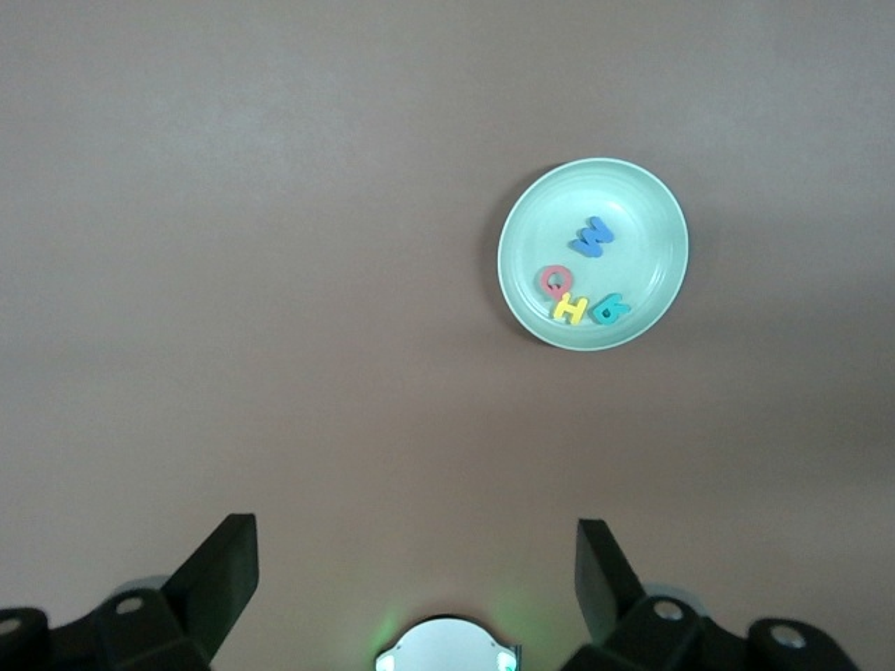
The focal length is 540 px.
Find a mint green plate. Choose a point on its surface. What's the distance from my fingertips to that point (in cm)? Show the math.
Where the fingertips would meet: pixel (417, 546), depth ~ 16.4 cm
Mint green plate: pixel (625, 264), depth ~ 58.4 cm
Forward = object depth - fingertip depth = 58.4 - 16.4 = 42.0 cm
Right of the fingertips ~ 19.8 cm
Down from the fingertips ~ -14.5 cm
Straight-line distance = sqrt(forward**2 + right**2 + down**2) = sqrt(42.0**2 + 19.8**2 + (-14.5)**2) = 48.6 cm
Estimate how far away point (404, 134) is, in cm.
54.1
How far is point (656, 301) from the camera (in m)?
0.583
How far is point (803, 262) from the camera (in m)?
0.594
